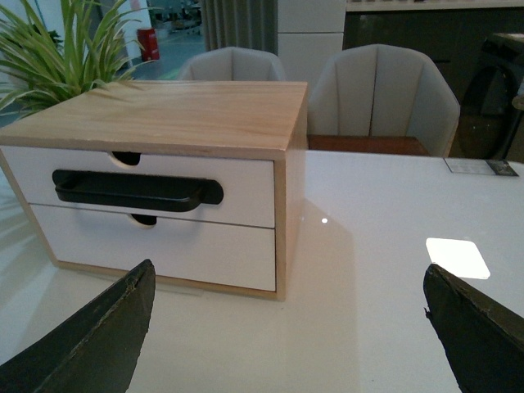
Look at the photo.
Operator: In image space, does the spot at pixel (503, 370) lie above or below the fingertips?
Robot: Below.
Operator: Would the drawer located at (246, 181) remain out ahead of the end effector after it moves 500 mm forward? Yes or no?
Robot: No.
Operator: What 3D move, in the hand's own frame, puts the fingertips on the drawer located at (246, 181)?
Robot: 2.4 cm left, 7.7 cm down, 21.5 cm forward.
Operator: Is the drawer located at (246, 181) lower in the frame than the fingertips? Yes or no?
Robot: No.
